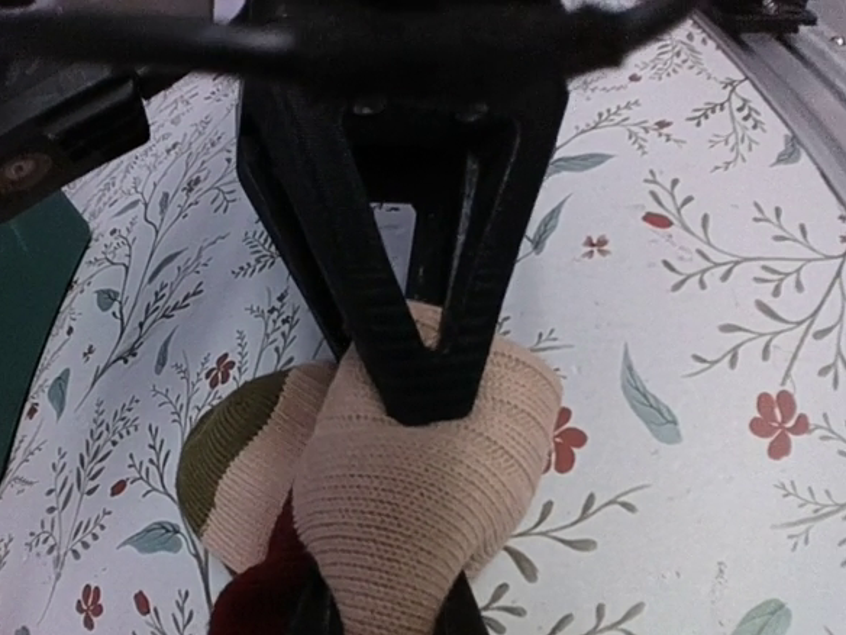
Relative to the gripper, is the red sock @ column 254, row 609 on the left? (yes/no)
yes

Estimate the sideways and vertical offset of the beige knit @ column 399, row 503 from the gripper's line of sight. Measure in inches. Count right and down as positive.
[0.1, -1.1]

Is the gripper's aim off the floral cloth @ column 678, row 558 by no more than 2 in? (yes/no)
no

